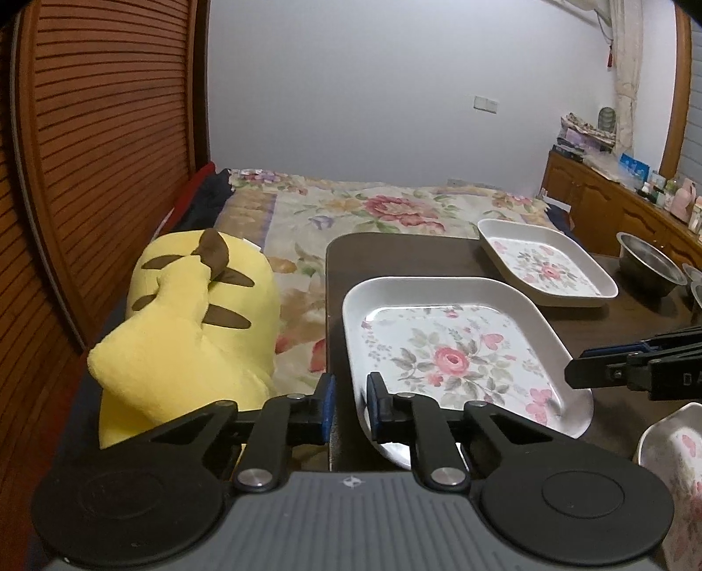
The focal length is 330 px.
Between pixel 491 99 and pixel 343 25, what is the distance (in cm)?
104.7

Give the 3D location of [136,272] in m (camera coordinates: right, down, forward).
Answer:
(-0.299, -0.024, 0.390)

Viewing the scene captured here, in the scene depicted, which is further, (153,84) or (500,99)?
(500,99)

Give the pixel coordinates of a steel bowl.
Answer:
(651, 264)

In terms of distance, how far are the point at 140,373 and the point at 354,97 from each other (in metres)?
1.98

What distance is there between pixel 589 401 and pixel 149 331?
356 millimetres

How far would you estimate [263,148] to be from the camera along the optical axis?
1914 mm

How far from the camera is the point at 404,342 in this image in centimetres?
21.3

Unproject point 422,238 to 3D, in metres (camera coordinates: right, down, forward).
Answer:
(0.077, -0.052, 0.353)

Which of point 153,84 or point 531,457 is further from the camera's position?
point 153,84

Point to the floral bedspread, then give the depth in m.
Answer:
(373, 206), 1.133 m

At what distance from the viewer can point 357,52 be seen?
5.272ft

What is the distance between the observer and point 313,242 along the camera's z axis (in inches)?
34.25

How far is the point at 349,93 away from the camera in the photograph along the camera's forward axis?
5.770ft

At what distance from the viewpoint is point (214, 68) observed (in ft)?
5.18

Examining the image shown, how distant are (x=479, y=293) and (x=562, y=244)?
0.21m

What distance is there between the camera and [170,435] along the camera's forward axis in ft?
0.24

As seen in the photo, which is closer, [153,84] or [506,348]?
[506,348]

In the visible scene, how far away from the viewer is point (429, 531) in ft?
0.14

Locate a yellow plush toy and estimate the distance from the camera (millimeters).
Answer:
(189, 321), 302 millimeters
